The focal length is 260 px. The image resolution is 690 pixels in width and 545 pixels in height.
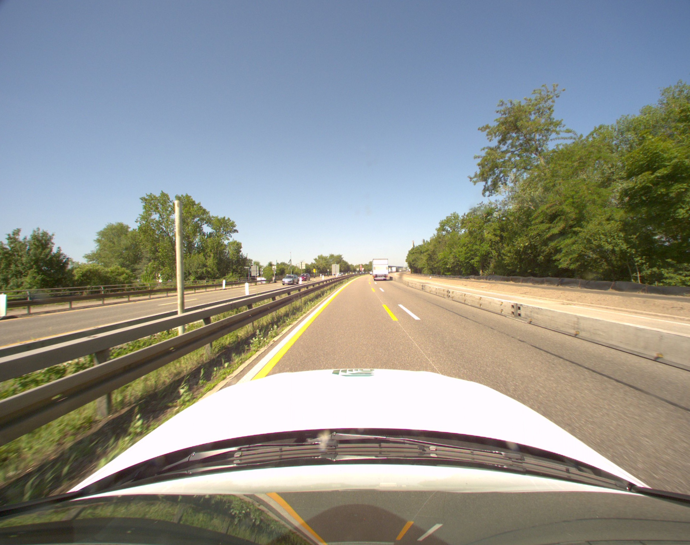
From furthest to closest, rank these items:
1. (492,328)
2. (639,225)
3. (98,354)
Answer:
(639,225), (492,328), (98,354)

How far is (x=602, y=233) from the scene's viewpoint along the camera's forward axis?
51.9 ft

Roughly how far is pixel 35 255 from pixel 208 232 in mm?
29926

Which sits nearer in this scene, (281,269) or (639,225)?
(639,225)

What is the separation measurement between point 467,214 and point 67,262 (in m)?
42.3

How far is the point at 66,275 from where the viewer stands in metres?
22.3

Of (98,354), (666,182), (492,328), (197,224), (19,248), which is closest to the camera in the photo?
(98,354)

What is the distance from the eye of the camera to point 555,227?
18920 millimetres

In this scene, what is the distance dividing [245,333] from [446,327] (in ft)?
16.5

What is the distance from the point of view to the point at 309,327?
7.15m

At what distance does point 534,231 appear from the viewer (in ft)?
68.8

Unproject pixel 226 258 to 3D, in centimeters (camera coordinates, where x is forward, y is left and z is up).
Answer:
(4957, 2371, 232)

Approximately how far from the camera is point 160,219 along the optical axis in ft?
163

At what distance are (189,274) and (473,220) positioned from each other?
44.1 metres

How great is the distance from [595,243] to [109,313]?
27.7 meters

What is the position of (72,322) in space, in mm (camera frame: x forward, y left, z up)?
(11562, 12407, -2276)

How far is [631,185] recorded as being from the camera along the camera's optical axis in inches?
500

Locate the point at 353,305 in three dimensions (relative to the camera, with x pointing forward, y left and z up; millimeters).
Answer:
(11517, -177, -1528)

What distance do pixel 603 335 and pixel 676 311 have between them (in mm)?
5670

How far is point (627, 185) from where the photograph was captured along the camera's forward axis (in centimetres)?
1291

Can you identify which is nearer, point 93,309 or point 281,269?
point 93,309

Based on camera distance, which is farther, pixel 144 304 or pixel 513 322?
pixel 144 304

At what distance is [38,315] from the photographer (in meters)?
13.7
